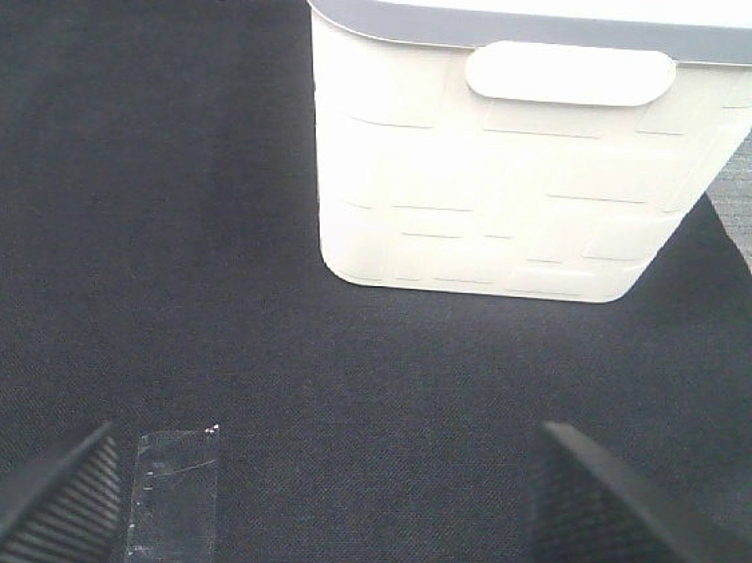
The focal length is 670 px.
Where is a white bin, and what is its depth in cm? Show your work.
Location: (511, 161)
Edge pixels: (316, 151), (735, 151)
Apparent span = 735 - 316 = 419 px
Physical span ≈ 21.4 cm
Depth = focal length × physical span / apparent span = 670 × 21.4 / 419 = 34.2 cm
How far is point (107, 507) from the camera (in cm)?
11.1
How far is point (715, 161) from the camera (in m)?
0.340
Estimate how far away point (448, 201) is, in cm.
37.7
